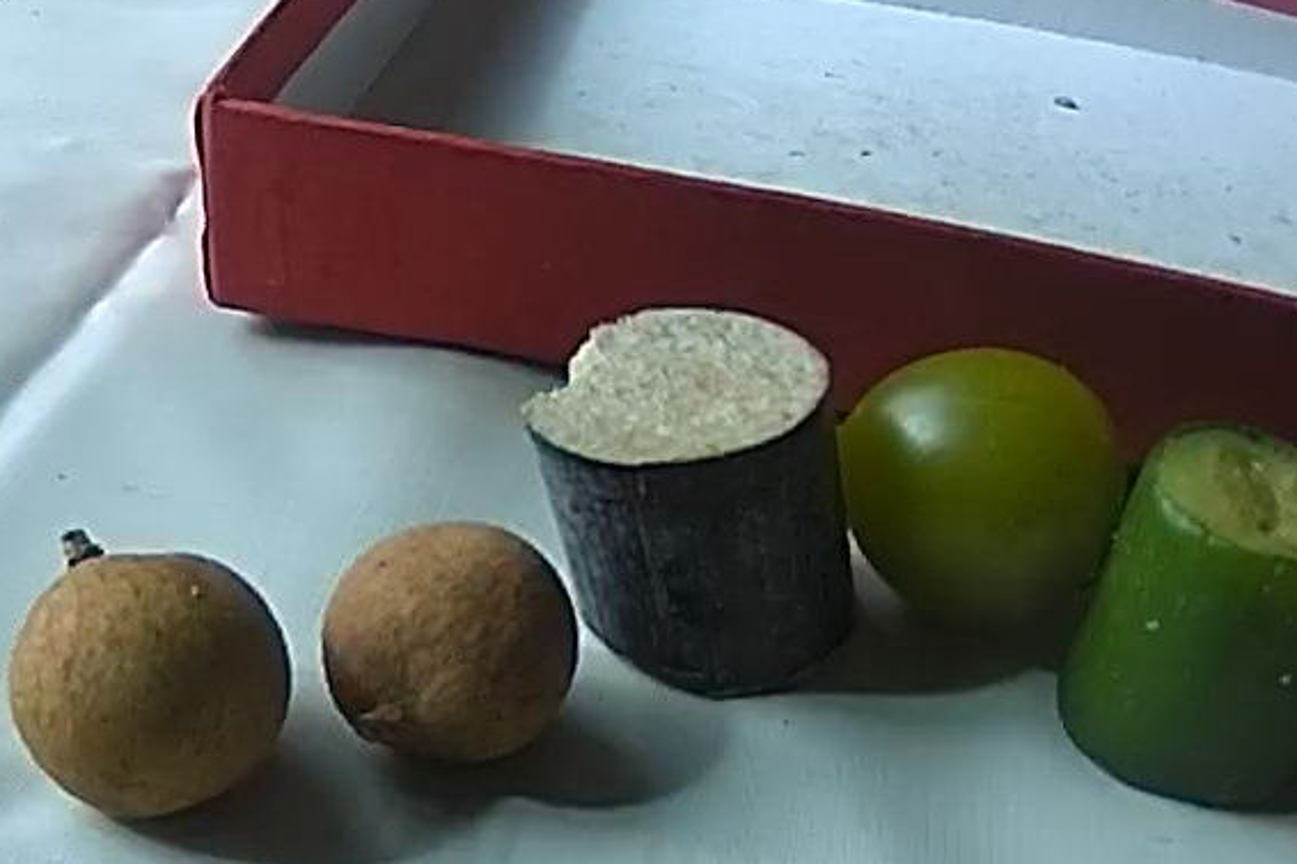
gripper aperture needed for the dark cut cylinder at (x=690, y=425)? 32 millimetres.
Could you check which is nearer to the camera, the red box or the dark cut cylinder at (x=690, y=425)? The dark cut cylinder.
